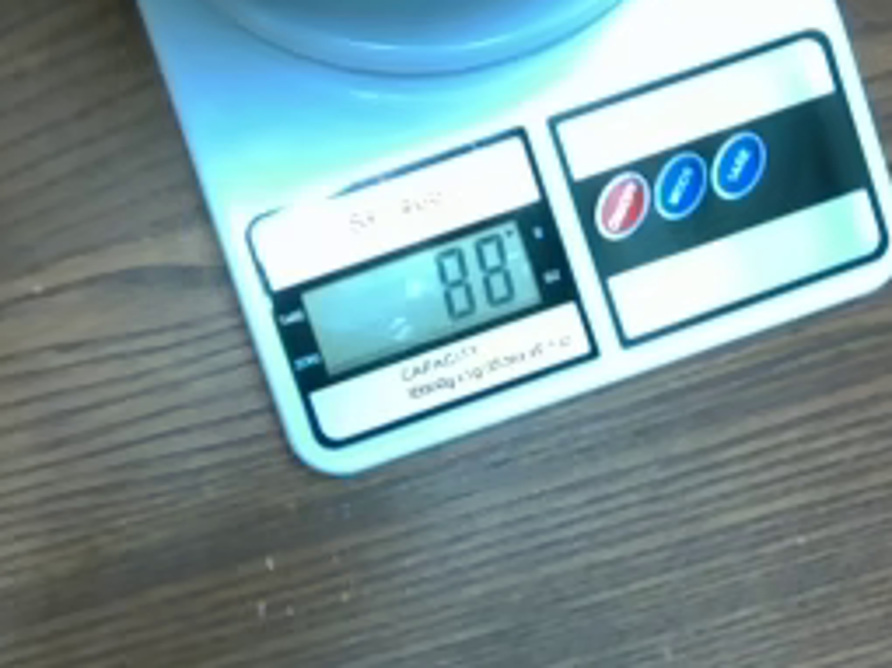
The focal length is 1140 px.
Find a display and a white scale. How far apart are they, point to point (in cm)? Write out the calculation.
Display: pixel (456, 285), depth ≈ 26.1 cm
White scale: pixel (554, 215), depth ≈ 26.1 cm
Offset in the image plane ≈ 2.8 cm
Depth offset = 26.1 - 26.1 = 0.0 cm
Total distance = √(offset in the image plane² + depth offset²) = √(2.8² + 0.0²) = 2.8 cm
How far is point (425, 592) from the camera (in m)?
0.274
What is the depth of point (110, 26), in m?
0.282
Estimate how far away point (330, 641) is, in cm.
27.4
